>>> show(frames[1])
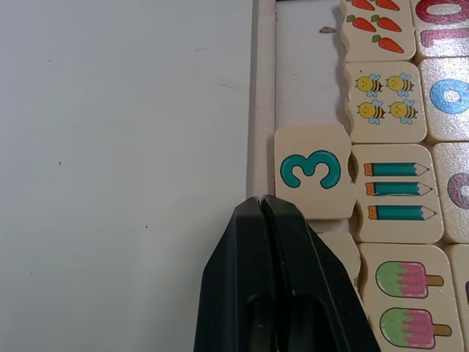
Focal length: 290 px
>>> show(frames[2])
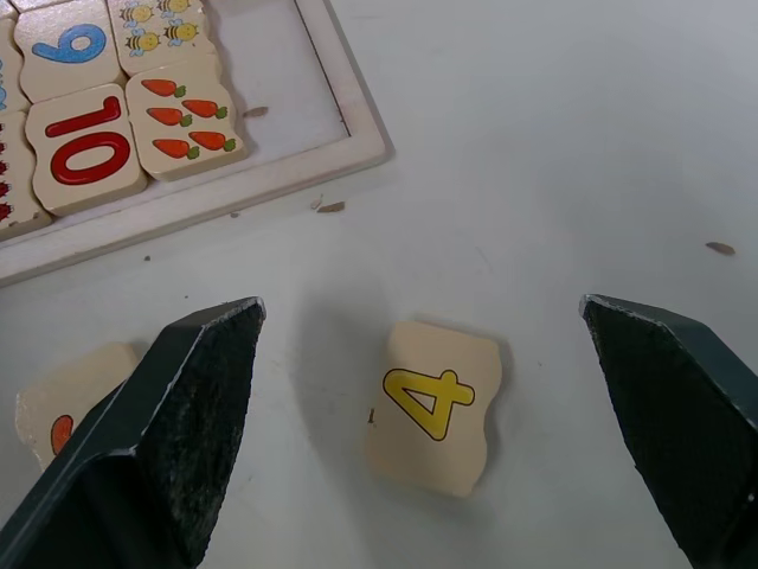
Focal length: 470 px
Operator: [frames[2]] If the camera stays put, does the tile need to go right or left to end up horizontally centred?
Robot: right
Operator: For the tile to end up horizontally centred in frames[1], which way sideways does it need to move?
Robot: left
